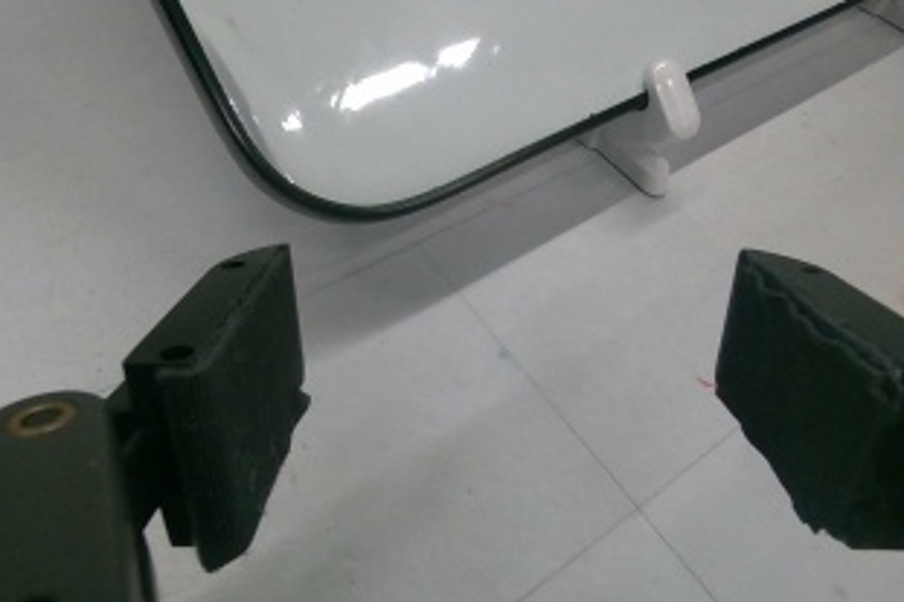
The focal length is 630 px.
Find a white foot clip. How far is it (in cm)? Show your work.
Position in the image: (629, 141)
Edge pixels: (620, 169), (692, 93)
Size in pixels = √((692 − 620)² + (169 − 93)²) = 105 px
Actual size ≈ 3.1 cm
Distance = focal length × actual size ÷ size in pixels = 630 × 3.1 ÷ 105 = 18.6 cm
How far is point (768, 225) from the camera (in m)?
0.199
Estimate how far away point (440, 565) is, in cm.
13.4
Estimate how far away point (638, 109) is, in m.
0.174
